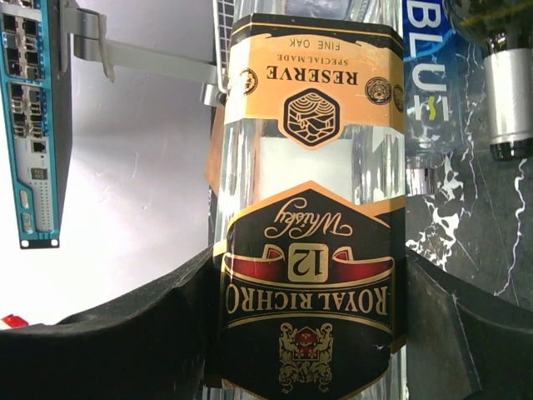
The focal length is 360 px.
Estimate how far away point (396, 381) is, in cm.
10.8
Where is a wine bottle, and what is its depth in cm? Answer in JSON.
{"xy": [499, 24], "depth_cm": 22.6}
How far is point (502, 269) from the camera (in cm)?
28.6
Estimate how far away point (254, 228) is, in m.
0.11
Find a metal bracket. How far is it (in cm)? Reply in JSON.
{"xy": [114, 53], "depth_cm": 48.7}
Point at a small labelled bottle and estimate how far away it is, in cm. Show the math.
Location: (310, 229)
Edge pixels: (218, 196), (404, 203)
Apparent span = √((404 - 218)² + (203 - 196)²) = 186 px
Actual span ≈ 6.0 cm
Depth = focal length × actual span / apparent span = 360 × 6.0 / 186 = 11.6 cm
